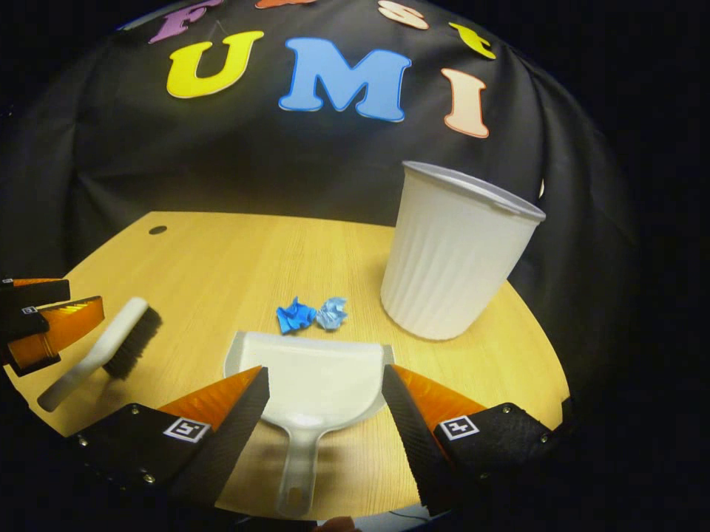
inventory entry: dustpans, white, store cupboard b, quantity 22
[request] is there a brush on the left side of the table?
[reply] yes, there's a brush with dark bristles on the left.
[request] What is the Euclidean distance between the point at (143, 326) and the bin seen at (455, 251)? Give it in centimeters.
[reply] 35.8
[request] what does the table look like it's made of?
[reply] it looks like light-coloured wood or a wood-look laminate.
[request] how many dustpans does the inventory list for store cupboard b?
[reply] 22 dustpans
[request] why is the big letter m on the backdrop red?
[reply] it's not red, it's blue.
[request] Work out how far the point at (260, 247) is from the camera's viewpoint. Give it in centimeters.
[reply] 40.7
